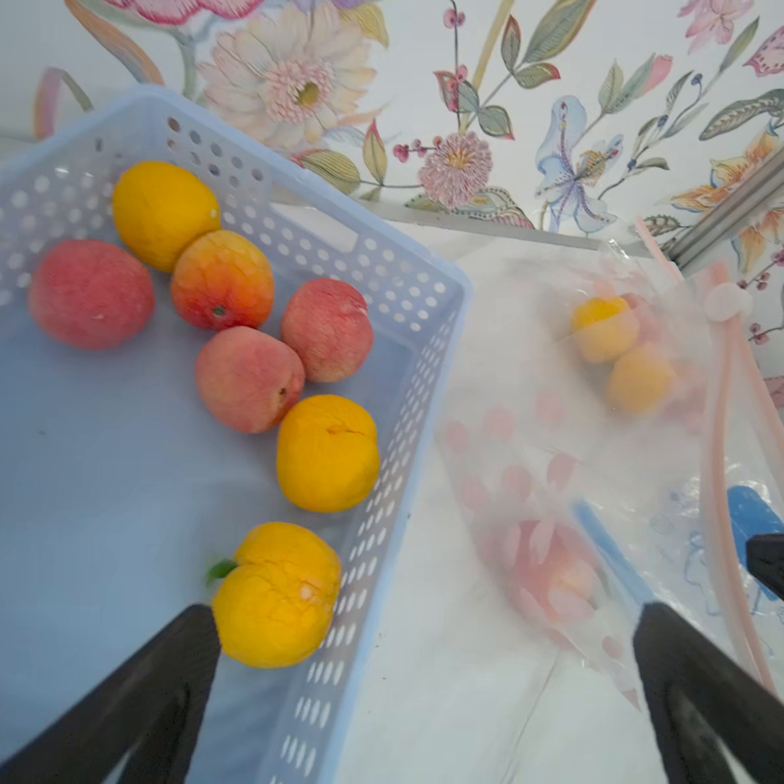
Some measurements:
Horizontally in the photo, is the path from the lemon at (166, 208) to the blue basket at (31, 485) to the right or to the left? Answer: left
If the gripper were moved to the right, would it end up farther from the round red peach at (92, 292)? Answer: Yes
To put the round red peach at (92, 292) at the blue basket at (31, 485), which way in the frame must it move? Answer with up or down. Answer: down
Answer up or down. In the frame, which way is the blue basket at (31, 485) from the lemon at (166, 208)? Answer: down
